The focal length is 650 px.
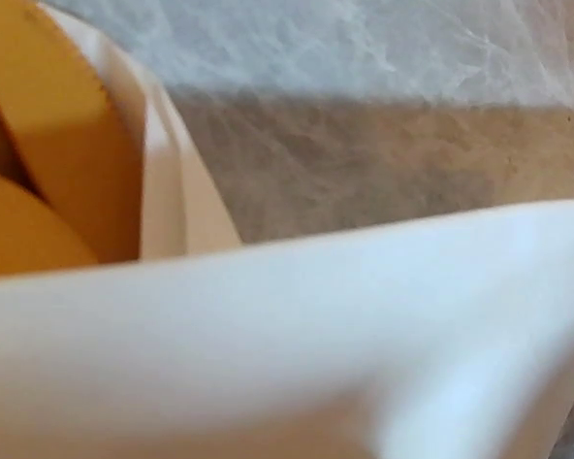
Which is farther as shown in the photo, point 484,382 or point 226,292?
point 484,382

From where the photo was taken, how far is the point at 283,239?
0.296ft

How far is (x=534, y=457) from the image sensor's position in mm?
123

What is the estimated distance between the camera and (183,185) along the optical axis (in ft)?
0.235

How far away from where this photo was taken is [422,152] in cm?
10.2

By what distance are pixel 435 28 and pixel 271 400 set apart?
6.3 cm

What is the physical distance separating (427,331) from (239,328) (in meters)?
0.031

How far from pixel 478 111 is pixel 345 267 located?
0.050 meters

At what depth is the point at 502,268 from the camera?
0.307ft

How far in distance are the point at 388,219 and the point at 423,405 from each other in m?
0.029

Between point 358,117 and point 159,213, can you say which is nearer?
point 159,213

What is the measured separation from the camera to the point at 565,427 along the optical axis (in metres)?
0.152

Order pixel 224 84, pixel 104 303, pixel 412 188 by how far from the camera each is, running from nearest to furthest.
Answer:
pixel 104 303, pixel 224 84, pixel 412 188

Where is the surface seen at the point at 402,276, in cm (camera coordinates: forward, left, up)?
(8.0, -1.4, -0.6)

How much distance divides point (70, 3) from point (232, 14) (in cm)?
2.1

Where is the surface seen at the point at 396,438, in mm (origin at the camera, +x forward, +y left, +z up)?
(88, -15, -30)

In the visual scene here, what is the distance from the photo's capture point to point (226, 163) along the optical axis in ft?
0.272

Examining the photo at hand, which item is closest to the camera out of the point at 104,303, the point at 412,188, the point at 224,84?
the point at 104,303

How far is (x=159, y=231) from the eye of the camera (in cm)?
6.9

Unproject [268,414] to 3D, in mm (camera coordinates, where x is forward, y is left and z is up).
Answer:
(71, 2, -21)

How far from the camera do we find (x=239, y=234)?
0.282 ft

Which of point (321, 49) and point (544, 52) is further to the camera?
point (544, 52)
